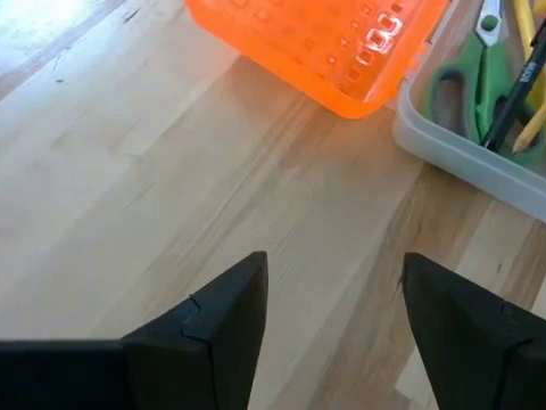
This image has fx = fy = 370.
Q: What's the planar correction from the current tool axis to the orange lid at (x=322, y=46) in centimetres? Just the number. Use signs: + is right and up.
A: -0.1, +7.3
Q: Question for the scene: gripper goes 20 cm ahead in its facing direction — is the orange lid at (x=322, y=46) still beyond it? (Y/N)
A: N
